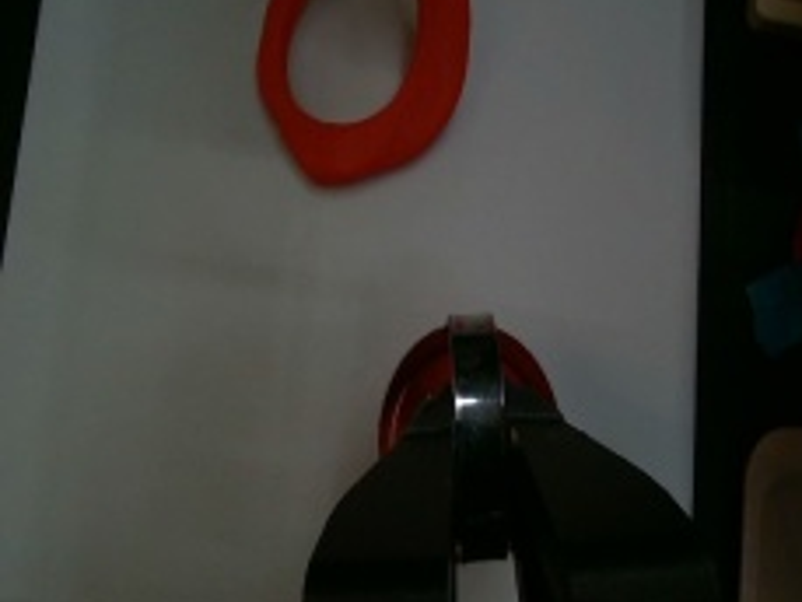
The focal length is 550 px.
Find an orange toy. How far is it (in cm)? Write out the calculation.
Location: (432, 89)
Opposite edges: (260, 40), (467, 40)
Apparent size = 467 − 260 = 207 px
Real size ≈ 8.0 cm
Depth = focal length × real size / apparent size = 550 × 8.0 / 207 = 21.3 cm
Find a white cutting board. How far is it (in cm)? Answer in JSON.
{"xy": [201, 344], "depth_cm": 20.9}
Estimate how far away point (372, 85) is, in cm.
22.3
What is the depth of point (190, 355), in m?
0.209
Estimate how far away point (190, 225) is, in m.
0.214
